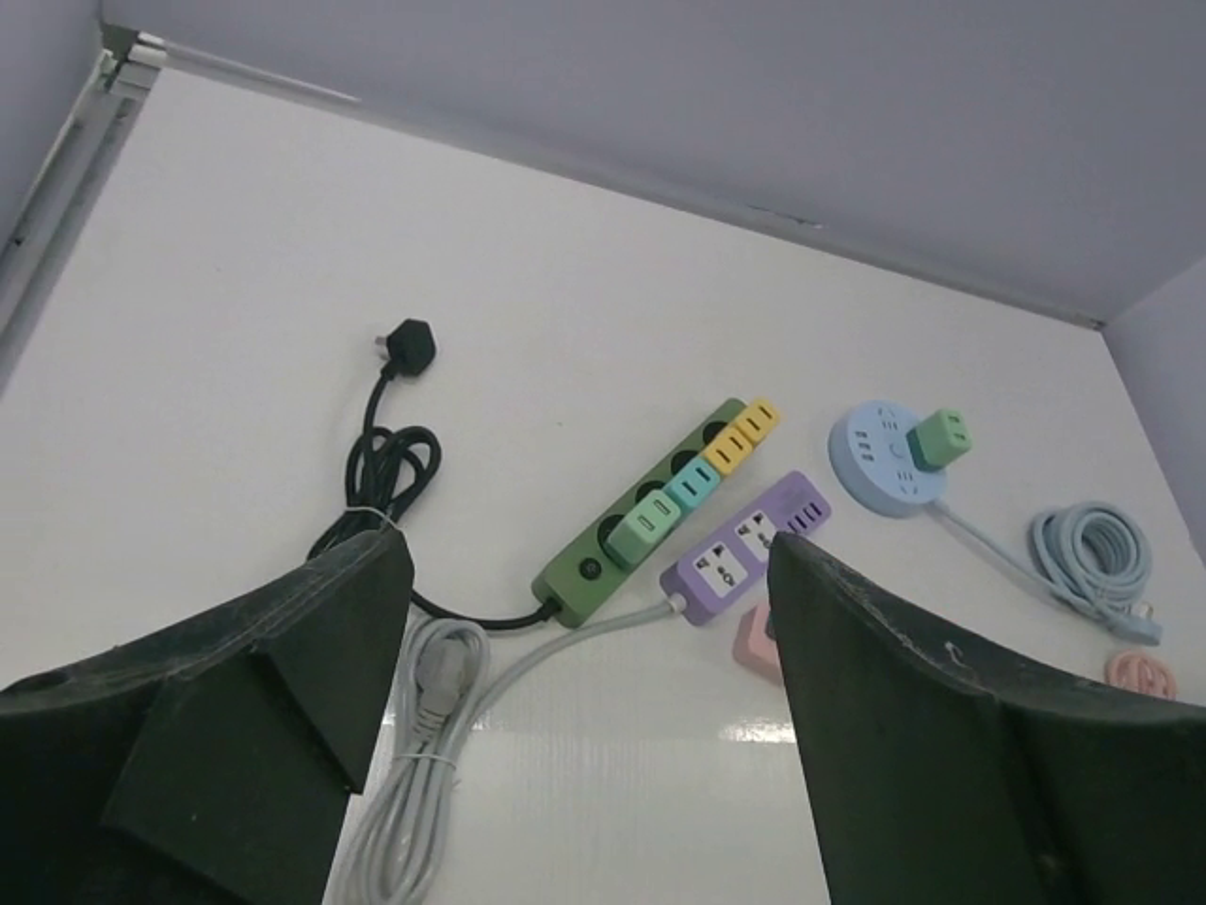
To shift a digital zoom from framing the teal plug at [651, 519] to framing the green plug at [939, 438], which horizontal direction must the view pan in the image, right or left?
A: right
B: left
Answer: A
If you cut the photo vertically between the green plug at [939, 438] and the teal plug at [651, 519], would the teal plug at [651, 519] be on the left-hand piece?
A: yes
B: no
Answer: A
